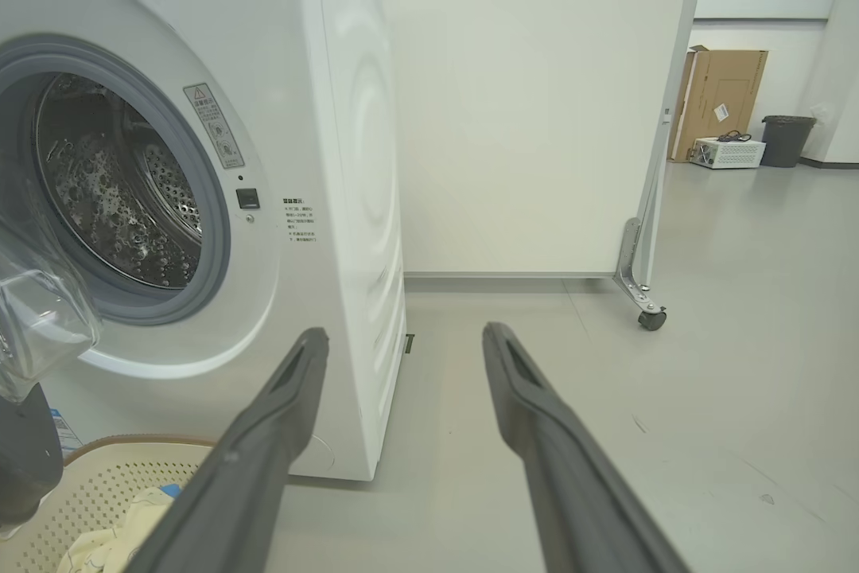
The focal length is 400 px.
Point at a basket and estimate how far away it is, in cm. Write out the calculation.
Pixel: (713, 153)
Edges: (692, 152), (761, 156)
Apparent span = sqrt((761 - 692)^2 + (156 - 152)^2) = 69 px
Physical span: about 44.8 cm
Distance = focal length * physical span / apparent span = 400 * 44.8 / 69 = 259.7 cm
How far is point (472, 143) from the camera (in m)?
0.979
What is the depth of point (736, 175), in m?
2.235
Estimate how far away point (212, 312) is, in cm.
50.8
